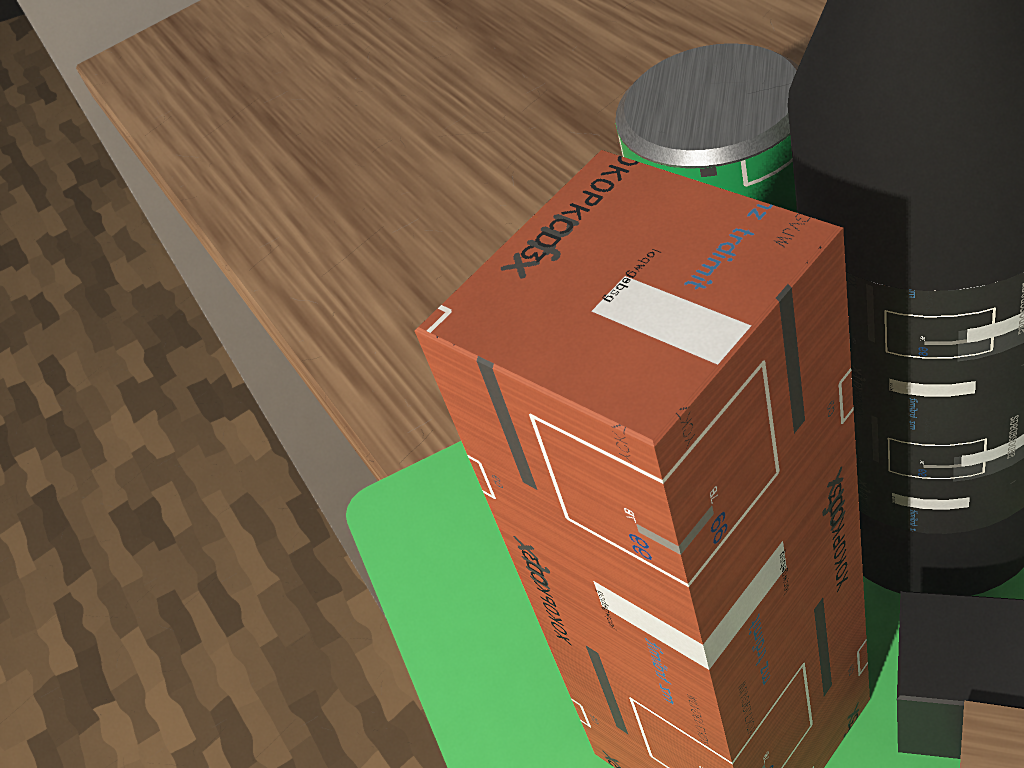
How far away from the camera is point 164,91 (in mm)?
790

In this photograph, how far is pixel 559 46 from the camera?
2.343 ft

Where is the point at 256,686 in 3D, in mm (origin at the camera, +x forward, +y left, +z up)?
(1561, 326, -386)

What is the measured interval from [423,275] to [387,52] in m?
0.215

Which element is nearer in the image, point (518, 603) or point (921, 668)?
point (921, 668)

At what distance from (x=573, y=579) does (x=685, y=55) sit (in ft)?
0.837

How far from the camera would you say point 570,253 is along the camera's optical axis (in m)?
0.268

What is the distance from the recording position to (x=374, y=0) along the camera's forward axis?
0.803 metres

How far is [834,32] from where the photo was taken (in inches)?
11.64

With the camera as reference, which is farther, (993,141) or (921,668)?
(921,668)

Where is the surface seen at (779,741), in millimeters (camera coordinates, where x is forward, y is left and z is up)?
(348, -76, -102)

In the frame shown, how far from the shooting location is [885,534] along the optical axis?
406mm

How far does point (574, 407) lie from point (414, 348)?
13.36 inches

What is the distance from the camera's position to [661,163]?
17.64 inches

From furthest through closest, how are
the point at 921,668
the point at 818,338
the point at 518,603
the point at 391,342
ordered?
the point at 391,342 > the point at 518,603 > the point at 921,668 > the point at 818,338

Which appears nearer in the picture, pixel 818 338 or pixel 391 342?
pixel 818 338

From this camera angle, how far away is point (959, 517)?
38.7 centimetres

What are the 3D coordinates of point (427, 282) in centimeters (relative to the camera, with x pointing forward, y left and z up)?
(60.2, 4.2, 5.0)

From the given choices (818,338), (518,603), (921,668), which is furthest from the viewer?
(518,603)

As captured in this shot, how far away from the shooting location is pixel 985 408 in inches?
13.73

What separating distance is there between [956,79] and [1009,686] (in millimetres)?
182

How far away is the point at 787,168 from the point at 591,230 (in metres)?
0.203

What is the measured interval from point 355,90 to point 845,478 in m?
0.503
